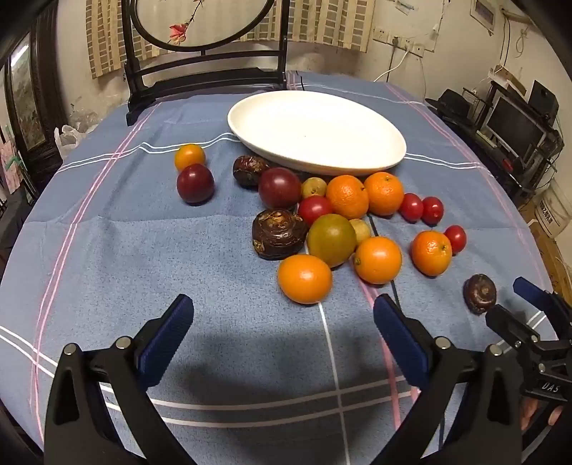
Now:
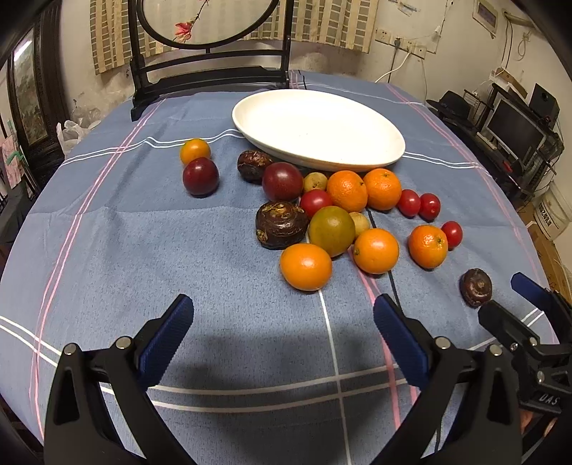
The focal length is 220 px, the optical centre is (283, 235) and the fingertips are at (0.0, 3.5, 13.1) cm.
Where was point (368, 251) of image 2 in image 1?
[370, 261]
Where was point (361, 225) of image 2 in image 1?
[362, 233]
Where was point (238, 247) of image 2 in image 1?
[235, 258]
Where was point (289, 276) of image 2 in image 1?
[287, 289]
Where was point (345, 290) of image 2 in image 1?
[346, 301]
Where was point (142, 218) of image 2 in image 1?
[136, 228]
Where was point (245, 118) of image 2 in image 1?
[241, 122]
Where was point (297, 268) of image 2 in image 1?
[296, 281]
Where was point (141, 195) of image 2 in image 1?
[135, 203]
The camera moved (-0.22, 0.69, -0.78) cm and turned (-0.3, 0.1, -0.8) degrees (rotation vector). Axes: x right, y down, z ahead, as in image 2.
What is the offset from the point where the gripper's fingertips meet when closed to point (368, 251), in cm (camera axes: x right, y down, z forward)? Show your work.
In image 1: (370, 261)
Lens distortion: too large to triangulate
Depth by eye ≈ 15.9 cm
Right of the camera ≈ 6.5 cm
Down from the camera ≈ 1.2 cm
From the fingertips = (right, down, depth) - fingertips = (6.5, 1.2, 15.9) - (0.0, 3.5, 13.1) = (6.5, -2.3, 2.8) cm
Between the fingers? no
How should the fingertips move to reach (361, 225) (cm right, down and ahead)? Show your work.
In image 1: (362, 233)
Lens distortion: small
With the camera's turn undone = (362, 233) rotated by (0.3, -0.1, 0.8) degrees = (362, 233)
Parallax in y = 233 - 225 = 8 px, too small to triangulate
Depth by eye ≈ 18.1 cm
Right of the camera ≈ 6.8 cm
Down from the camera ≈ -0.8 cm
From the fingertips = (right, down, depth) - fingertips = (6.8, -0.8, 18.1) - (0.0, 3.5, 13.1) = (6.8, -4.3, 5.0) cm
Between the fingers? no
